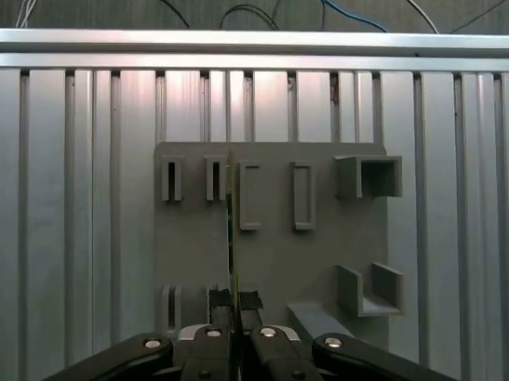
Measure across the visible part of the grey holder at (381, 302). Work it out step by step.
Physical span ≈ 5.0 cm
Opposite edges: (338, 289), (402, 289)
Span in pixels = 402 - 338 = 64 px
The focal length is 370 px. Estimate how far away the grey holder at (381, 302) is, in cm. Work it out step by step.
Distance = focal length * physical span / span in pixels = 370 * 5.0 / 64 = 28.9 cm
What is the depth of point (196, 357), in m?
0.096
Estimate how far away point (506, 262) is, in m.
0.339
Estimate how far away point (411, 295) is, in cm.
33.3
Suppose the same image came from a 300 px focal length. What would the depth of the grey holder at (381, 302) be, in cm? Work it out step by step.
Distance = focal length * physical span / span in pixels = 300 * 5.0 / 64 = 23.4 cm
